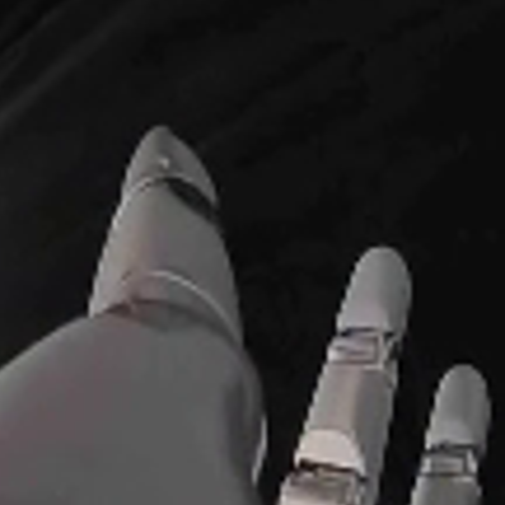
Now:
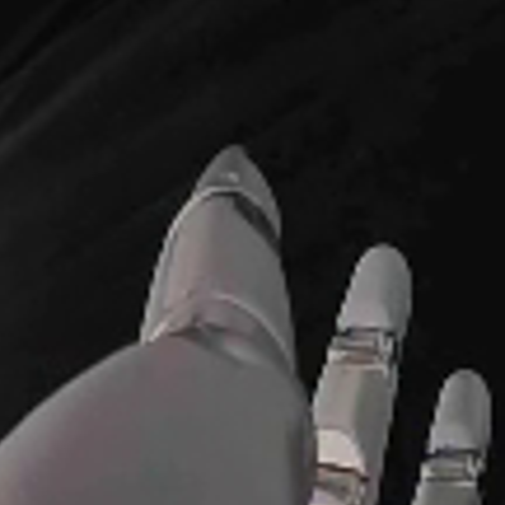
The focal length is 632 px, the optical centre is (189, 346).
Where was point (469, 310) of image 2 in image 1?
[483, 276]
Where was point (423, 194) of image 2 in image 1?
[435, 159]
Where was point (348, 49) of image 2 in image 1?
[358, 10]
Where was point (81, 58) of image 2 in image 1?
[86, 23]
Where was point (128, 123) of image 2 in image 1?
[134, 88]
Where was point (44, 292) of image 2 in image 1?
[49, 260]
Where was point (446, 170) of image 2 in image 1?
[459, 133]
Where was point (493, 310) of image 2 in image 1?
out of view
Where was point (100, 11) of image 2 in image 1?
out of view
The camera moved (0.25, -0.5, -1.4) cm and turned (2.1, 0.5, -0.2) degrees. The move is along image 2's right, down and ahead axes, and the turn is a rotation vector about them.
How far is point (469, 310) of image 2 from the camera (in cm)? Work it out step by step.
Match in image 1: (483, 276)
Lens distortion: too large to triangulate
Depth by eye ≈ 64.0 cm
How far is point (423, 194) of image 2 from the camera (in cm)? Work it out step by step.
Match in image 1: (435, 159)
Lens distortion: too large to triangulate
Depth by eye ≈ 70.3 cm
